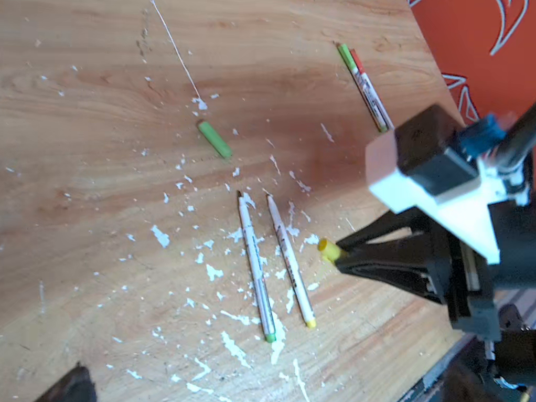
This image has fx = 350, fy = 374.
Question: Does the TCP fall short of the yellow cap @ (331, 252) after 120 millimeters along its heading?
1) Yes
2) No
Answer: 1)

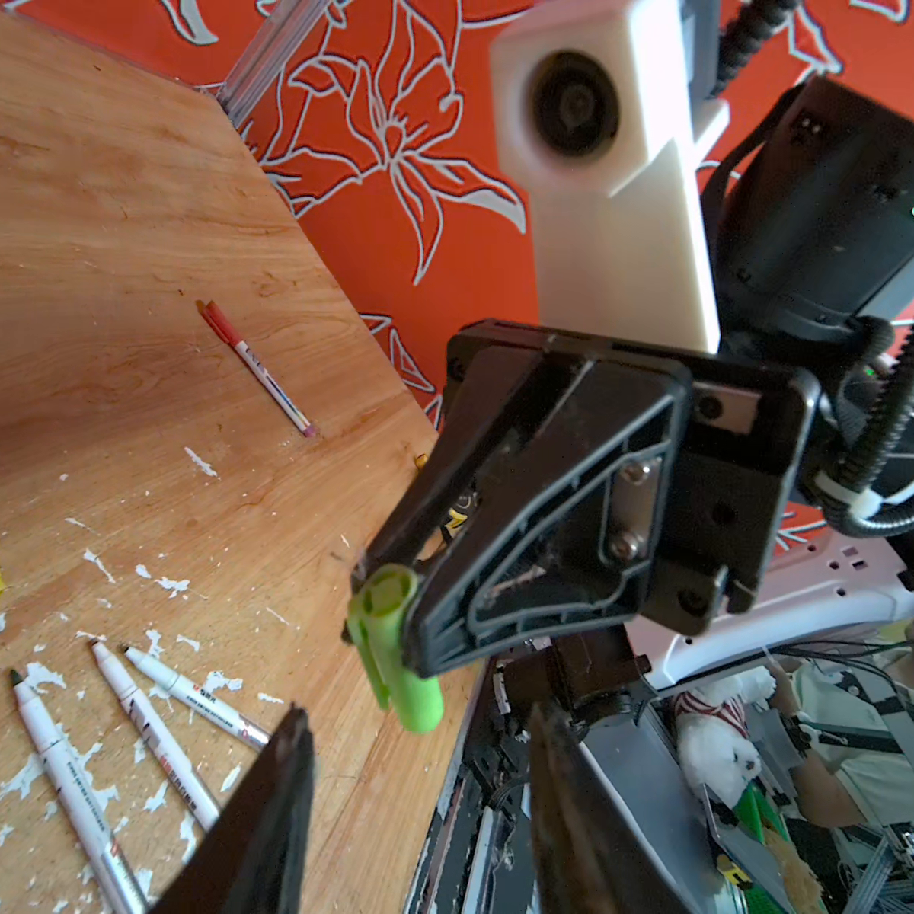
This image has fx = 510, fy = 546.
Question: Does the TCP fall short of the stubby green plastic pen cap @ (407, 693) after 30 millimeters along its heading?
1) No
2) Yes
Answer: 1)

